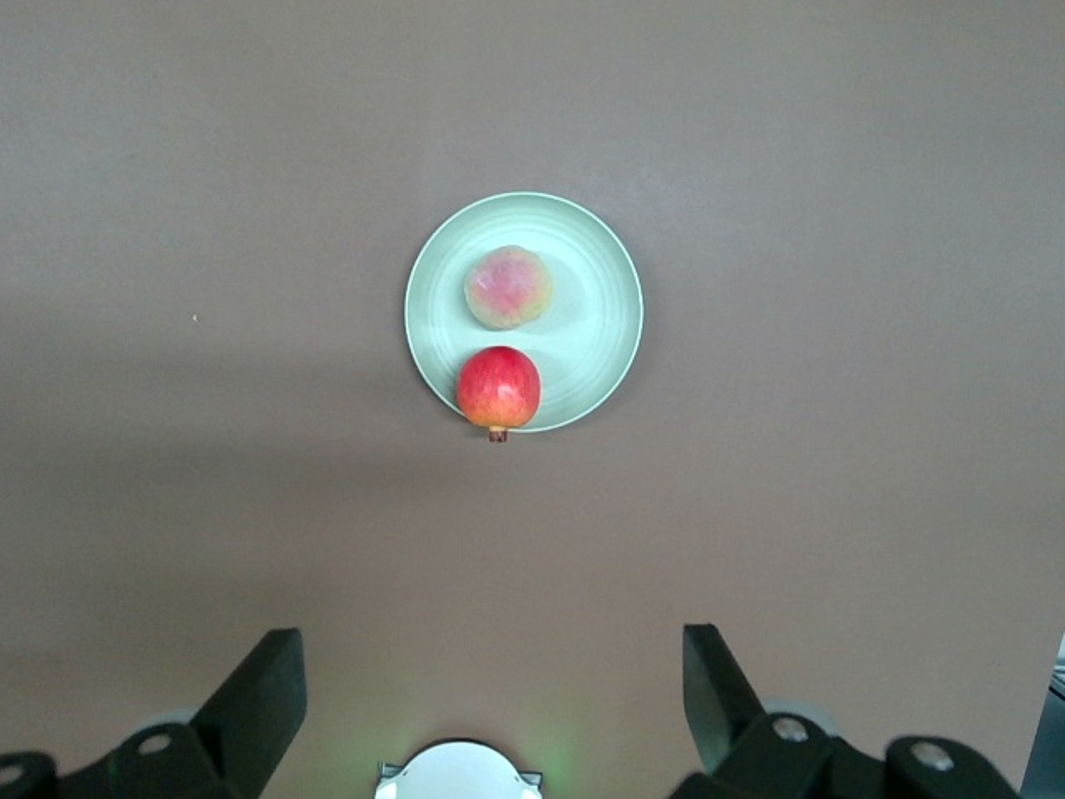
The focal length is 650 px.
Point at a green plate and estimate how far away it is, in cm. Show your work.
Location: (583, 345)
Opposite edges: (411, 272), (635, 347)
Apparent size = √((635 − 411)² + (347 − 272)²) = 236 px
Real size ≈ 22.4 cm
Distance = focal length × real size / apparent size = 650 × 22.4 / 236 = 61.7 cm
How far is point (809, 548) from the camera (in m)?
0.694
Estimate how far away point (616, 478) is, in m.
0.668
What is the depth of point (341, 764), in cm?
72.1
